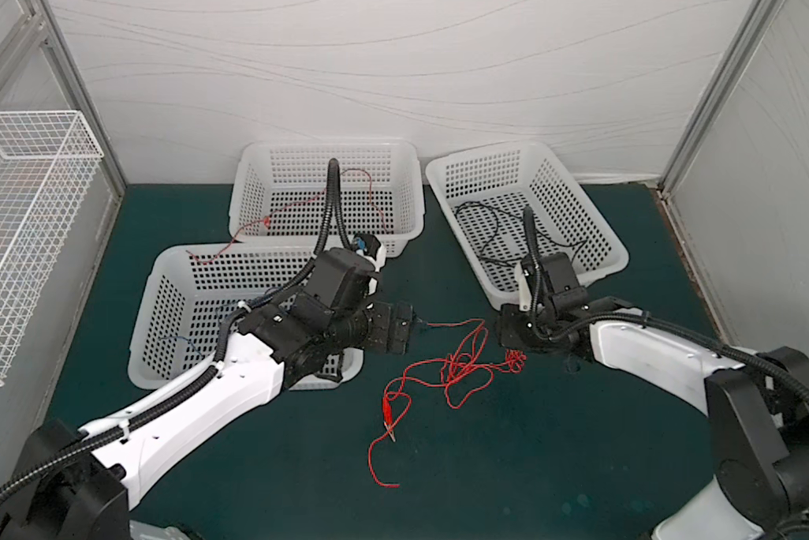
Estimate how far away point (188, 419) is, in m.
0.486
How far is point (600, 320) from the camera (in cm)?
64.8
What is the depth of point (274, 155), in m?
1.196
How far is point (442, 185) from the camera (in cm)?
116.9
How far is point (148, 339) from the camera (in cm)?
90.4
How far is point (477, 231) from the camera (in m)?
1.158
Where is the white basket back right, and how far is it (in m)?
(482, 194), 1.213 m
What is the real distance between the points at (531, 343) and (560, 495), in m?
0.229
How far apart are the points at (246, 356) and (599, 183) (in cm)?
93.6
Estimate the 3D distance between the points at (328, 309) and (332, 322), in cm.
1.4
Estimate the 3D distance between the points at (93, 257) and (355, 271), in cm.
77.7
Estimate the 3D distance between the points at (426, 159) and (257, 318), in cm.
64.3
